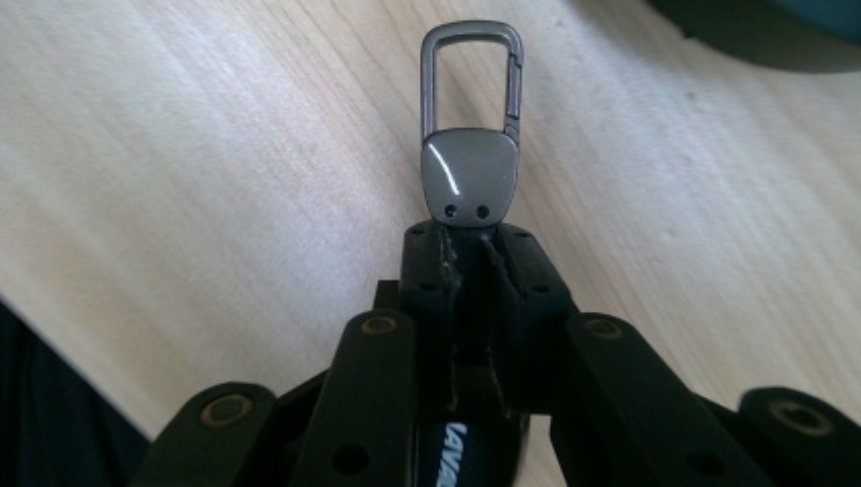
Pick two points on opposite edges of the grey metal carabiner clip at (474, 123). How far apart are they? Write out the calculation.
True span ≈ 1.7 cm
Endpoints: (423, 123), (518, 123)
Span in the image = 518 - 423 = 95 px
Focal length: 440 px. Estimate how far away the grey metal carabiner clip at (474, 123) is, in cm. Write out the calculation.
Depth = focal length · true span / span in the image = 440 · 1.7 / 95 = 7.9 cm
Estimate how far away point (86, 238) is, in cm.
12.8
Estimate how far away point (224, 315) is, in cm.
13.4
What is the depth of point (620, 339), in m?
0.069
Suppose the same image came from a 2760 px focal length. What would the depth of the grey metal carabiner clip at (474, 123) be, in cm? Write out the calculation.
Depth = focal length · true span / span in the image = 2760 · 1.7 / 95 = 49.4 cm
